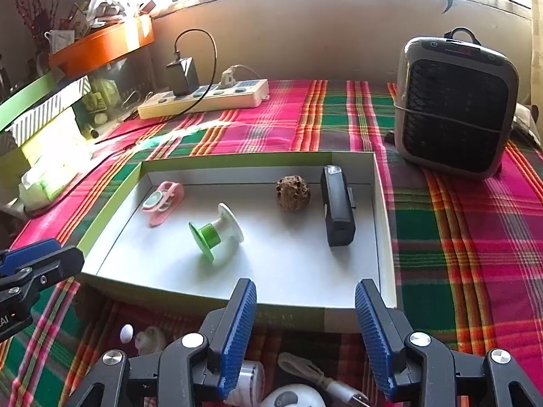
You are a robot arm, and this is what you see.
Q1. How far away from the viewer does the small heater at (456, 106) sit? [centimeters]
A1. About 21 centimeters

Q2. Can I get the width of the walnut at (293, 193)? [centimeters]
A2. About 3 centimeters

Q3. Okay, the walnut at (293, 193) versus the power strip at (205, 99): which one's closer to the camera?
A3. The walnut

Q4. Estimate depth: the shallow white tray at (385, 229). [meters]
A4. About 0.18 meters

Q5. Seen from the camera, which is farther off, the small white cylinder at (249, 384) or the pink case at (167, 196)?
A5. The pink case

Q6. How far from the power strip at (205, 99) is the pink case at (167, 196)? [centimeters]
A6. About 26 centimeters

